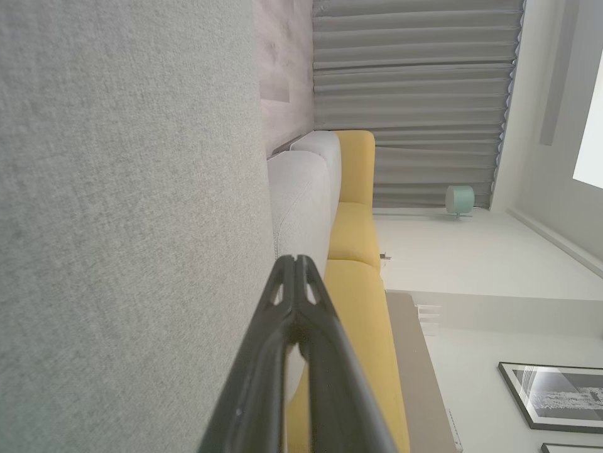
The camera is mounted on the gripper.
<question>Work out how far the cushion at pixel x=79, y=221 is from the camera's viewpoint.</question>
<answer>4.7 inches</answer>
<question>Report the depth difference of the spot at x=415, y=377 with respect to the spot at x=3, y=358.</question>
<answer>50.4 inches</answer>
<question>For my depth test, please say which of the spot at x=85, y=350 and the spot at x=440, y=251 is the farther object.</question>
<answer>the spot at x=440, y=251</answer>
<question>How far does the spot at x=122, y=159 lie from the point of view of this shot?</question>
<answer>5.5 inches</answer>
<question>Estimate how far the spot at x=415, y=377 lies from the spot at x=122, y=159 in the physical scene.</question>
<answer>61.0 inches</answer>
